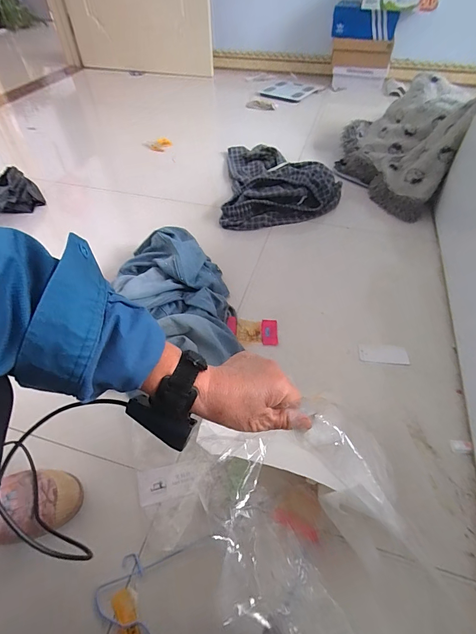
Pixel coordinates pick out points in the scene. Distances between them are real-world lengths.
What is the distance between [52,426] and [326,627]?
0.50 m

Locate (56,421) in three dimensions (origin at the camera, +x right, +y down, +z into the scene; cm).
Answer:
(-31.7, 18.2, 58.5)

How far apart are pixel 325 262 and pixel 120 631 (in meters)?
0.83

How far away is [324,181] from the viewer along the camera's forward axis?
102.6 centimetres

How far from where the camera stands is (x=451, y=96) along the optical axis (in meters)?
1.06

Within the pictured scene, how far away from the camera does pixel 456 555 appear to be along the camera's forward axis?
1.551 ft

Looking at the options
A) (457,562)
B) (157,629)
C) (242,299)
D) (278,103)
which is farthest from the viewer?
(278,103)

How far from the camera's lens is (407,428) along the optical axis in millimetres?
587

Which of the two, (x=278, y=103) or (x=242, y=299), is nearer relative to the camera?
(x=242, y=299)

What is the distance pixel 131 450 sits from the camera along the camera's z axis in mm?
571

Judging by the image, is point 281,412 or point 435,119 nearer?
point 281,412

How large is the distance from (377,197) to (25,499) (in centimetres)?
114.9

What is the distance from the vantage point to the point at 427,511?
507 millimetres

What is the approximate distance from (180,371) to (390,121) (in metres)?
1.33

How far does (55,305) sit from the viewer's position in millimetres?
263

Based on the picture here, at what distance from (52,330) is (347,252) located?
821 millimetres

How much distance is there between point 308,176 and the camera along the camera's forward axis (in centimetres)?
101.4

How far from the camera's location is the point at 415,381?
0.65m

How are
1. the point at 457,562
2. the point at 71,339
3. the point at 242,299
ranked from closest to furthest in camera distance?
1. the point at 71,339
2. the point at 457,562
3. the point at 242,299

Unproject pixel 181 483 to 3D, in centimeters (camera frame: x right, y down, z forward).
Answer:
(-9.0, 26.5, 53.1)

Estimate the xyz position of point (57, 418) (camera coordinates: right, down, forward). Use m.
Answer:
(-0.315, 0.178, 0.585)

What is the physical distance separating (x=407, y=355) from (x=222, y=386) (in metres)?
0.53

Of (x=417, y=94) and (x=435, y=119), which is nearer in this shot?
(x=435, y=119)
